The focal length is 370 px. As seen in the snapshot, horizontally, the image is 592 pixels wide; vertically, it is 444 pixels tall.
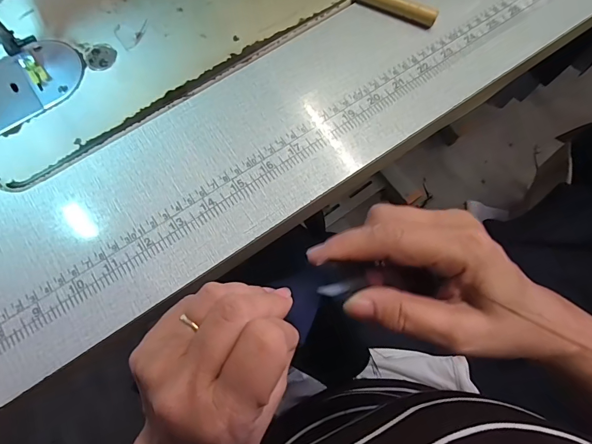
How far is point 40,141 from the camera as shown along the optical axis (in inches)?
10.72

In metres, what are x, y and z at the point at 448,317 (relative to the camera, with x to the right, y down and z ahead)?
(0.073, 0.046, 0.181)

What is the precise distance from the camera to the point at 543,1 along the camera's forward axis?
1.053 ft

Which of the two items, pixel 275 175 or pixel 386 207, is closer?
pixel 386 207

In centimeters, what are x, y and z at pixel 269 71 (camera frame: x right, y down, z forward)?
(-2.2, -12.1, 29.6)

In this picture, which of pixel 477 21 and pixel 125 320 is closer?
pixel 125 320

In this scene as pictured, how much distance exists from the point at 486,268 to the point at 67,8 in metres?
0.372

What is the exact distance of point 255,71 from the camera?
29.7 cm

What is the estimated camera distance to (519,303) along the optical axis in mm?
184

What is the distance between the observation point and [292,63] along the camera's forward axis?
0.981ft

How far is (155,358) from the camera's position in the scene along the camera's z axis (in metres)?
0.157

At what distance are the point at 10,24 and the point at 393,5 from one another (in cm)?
31.7

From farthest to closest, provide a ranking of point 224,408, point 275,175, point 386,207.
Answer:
1. point 275,175
2. point 386,207
3. point 224,408

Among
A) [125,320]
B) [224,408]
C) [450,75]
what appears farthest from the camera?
[450,75]

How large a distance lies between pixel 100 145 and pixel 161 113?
2.04 inches

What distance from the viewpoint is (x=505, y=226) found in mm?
635

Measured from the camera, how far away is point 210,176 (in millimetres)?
269

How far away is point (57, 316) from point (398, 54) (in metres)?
0.318

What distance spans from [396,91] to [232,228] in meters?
0.168

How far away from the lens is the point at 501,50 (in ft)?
1.010

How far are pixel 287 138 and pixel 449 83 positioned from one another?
138 mm

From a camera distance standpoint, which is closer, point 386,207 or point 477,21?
point 386,207

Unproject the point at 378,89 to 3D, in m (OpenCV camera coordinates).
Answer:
(0.065, -0.105, 0.294)
